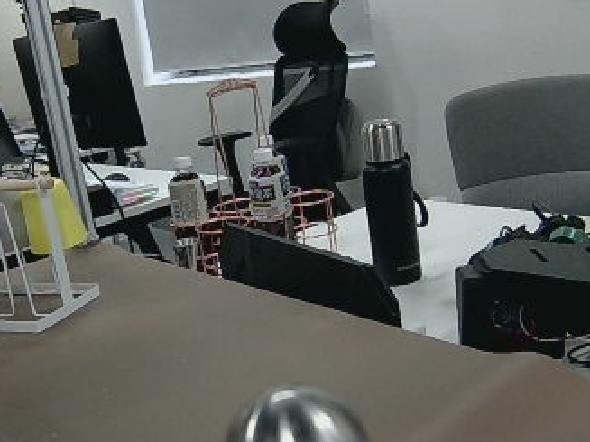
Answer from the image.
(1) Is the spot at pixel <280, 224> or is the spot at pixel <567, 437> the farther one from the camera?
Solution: The spot at pixel <280, 224>.
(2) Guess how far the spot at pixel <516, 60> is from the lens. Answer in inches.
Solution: Approximately 109.5 inches.
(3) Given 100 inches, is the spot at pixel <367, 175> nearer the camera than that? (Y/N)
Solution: Y.
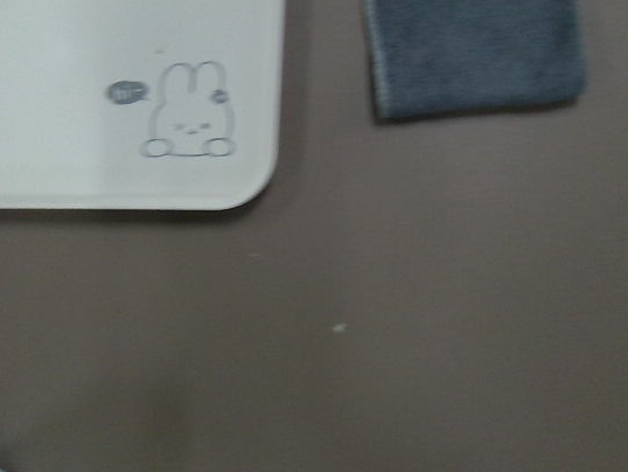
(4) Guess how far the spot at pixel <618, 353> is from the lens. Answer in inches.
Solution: Approximately 12.2 inches.
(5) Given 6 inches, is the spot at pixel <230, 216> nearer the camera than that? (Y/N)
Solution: N.
